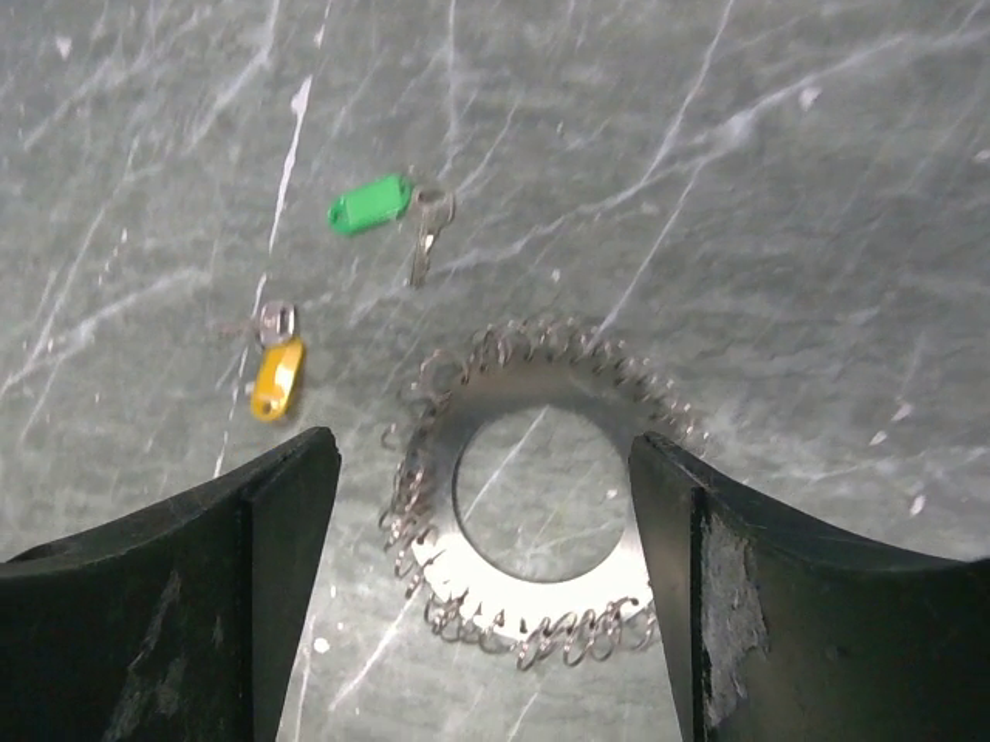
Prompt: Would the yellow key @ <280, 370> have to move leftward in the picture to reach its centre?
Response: No.

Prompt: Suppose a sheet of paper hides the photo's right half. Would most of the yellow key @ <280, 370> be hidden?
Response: No.

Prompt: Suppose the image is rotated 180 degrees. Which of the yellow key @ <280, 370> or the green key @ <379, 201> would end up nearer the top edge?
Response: The yellow key.

